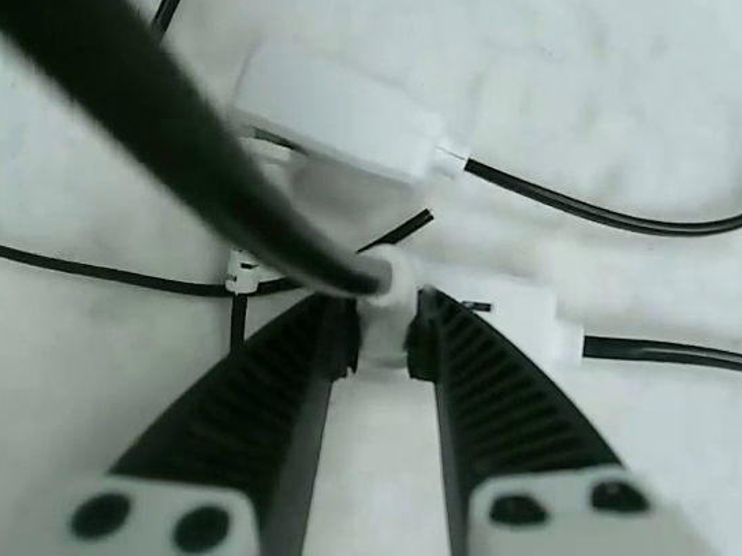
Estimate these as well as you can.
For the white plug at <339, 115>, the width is 2 cm.
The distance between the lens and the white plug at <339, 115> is 14 cm.
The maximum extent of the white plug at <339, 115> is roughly 5 cm.
